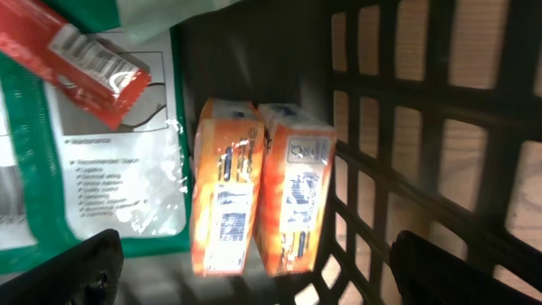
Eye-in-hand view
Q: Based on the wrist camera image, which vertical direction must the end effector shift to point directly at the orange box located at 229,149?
up
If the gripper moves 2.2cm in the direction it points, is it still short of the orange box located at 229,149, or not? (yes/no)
yes
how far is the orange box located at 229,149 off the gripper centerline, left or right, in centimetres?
1 left
